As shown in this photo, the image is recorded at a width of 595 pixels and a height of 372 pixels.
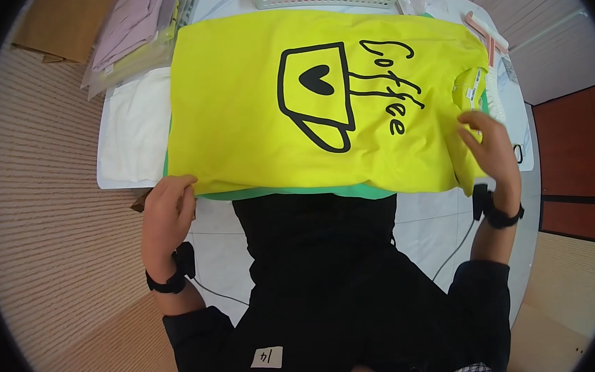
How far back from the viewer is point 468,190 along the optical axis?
33.0 cm

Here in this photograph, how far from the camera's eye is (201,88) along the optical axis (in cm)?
31.2

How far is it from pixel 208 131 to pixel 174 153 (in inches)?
3.04

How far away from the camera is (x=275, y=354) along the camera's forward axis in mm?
182

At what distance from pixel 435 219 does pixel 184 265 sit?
1256 mm

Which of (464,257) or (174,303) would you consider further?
(464,257)

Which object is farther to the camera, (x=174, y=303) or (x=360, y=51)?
(x=360, y=51)

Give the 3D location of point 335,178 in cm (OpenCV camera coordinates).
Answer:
(5.4, -1.1, 30.7)

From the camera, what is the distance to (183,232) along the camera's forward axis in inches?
10.19

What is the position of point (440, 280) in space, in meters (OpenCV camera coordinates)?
(0.323, 0.219, 0.377)

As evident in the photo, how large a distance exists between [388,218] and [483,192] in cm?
27.5

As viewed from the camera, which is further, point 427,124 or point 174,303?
point 427,124

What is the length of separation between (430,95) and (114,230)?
1.210 metres

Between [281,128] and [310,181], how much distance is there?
0.096 metres

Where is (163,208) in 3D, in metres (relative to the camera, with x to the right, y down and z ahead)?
(-0.167, 0.029, 0.230)

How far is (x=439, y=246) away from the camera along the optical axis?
1.083 m

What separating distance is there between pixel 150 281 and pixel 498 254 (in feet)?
1.806

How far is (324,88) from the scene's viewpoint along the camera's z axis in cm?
33.1

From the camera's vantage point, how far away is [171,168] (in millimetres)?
326

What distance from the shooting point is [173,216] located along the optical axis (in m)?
0.240

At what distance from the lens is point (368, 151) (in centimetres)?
31.2
